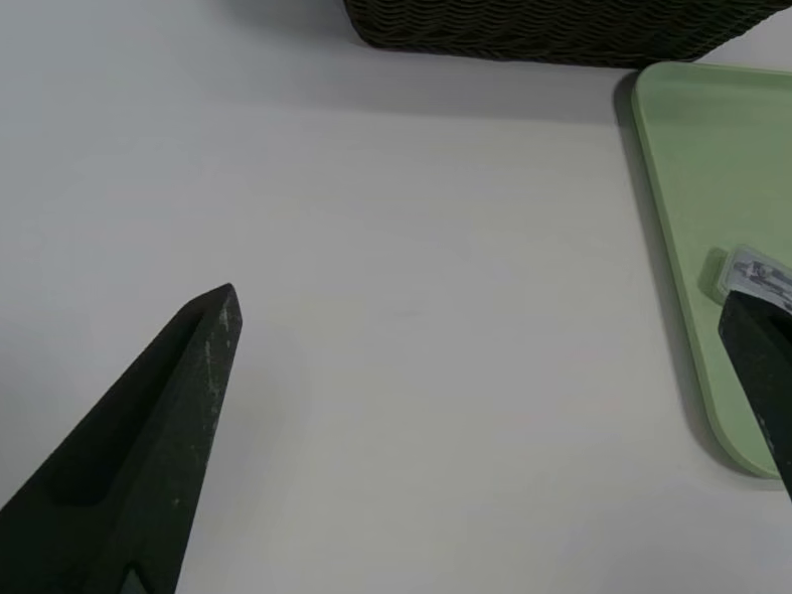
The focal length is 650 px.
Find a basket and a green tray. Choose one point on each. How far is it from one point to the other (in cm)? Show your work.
Basket: at (583, 13), depth ≈ 35.9 cm
Green tray: at (771, 144), depth ≈ 41.4 cm
Difference across the image ≈ 14.6 cm
Depth difference = 41.4 - 35.9 = 5.5 cm
Distance = sqrt(difference across the image^2 + depth difference^2) = sqrt(14.6^2 + 5.5^2) = 15.6 cm
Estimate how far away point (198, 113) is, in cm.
35.2
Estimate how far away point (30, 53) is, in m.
0.35
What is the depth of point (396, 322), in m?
0.32
